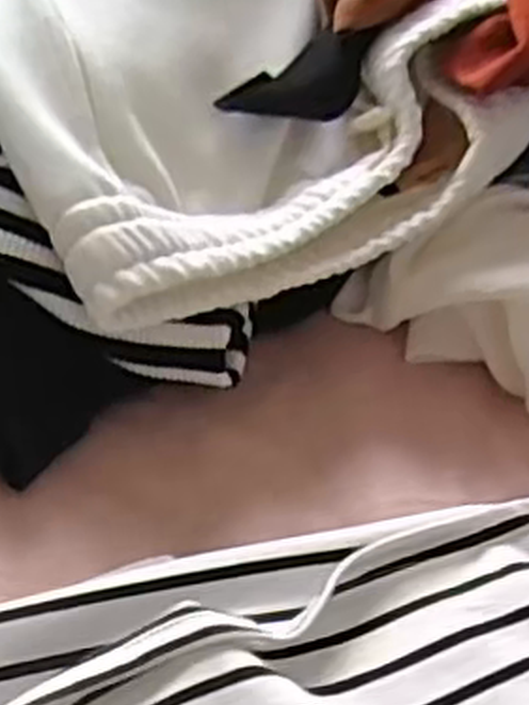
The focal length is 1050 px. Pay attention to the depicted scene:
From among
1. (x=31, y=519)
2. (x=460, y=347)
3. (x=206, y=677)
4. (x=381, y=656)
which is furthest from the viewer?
(x=460, y=347)

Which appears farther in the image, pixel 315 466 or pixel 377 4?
pixel 377 4

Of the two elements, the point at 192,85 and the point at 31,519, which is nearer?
the point at 31,519

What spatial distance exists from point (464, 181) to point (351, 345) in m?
0.093

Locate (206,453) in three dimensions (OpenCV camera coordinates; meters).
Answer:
(-0.026, 0.044, 0.458)

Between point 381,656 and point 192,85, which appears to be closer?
point 381,656

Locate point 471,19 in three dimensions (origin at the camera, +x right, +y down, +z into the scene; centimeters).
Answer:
(9.3, -15.0, 50.7)

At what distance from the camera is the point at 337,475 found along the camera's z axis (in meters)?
0.451

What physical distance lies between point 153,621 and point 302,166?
0.881 ft

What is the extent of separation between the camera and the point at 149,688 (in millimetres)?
316

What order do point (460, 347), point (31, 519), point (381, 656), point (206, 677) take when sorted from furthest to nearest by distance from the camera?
point (460, 347)
point (31, 519)
point (381, 656)
point (206, 677)

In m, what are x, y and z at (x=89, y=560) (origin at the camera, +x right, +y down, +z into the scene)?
(-0.071, 0.084, 0.414)

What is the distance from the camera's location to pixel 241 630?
33.0 centimetres

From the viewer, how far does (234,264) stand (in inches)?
17.60

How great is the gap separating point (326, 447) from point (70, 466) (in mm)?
112

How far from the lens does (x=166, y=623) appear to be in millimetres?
332

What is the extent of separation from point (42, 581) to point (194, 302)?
0.131 meters

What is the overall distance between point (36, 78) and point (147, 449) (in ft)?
0.538

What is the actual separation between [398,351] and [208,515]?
13.9 cm

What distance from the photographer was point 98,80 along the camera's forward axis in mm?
472

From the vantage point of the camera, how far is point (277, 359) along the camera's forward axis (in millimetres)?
501

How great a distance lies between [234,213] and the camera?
48.2 cm

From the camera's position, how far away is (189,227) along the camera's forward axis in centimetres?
44.8
